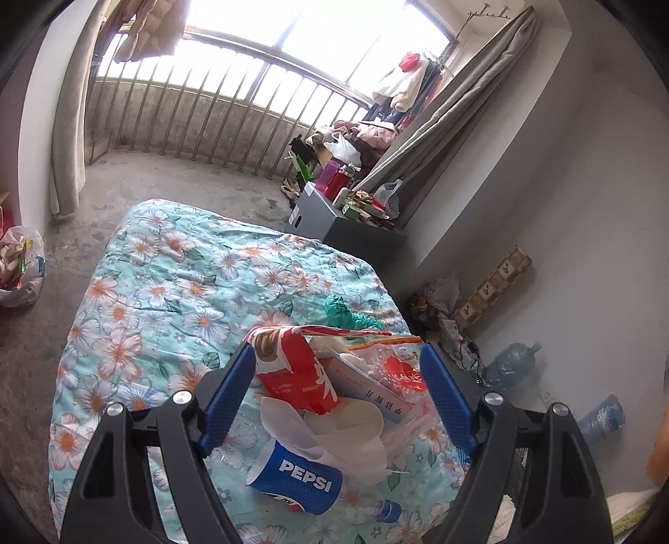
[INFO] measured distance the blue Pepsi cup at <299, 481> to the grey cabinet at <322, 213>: 1.11 m.
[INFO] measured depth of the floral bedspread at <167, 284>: 0.32 m.
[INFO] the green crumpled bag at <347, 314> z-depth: 0.41 m.
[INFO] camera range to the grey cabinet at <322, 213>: 1.17 m.
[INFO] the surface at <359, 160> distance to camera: 1.56 m.
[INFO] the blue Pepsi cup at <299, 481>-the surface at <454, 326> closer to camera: The blue Pepsi cup at <299, 481>.
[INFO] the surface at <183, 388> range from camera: 0.24 m.
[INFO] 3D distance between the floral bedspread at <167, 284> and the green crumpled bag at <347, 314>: 0.28 m.
